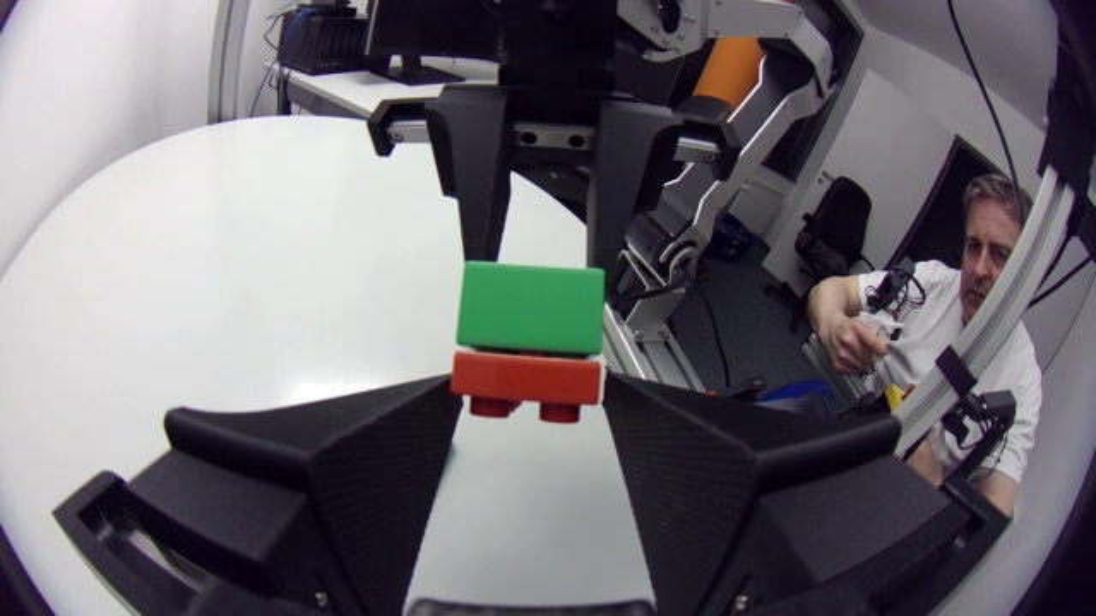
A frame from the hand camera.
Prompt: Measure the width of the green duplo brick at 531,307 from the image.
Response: Roughly 0.018 m

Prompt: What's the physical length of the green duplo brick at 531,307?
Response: Roughly 0.030 m

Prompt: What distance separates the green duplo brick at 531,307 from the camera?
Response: Roughly 0.084 m

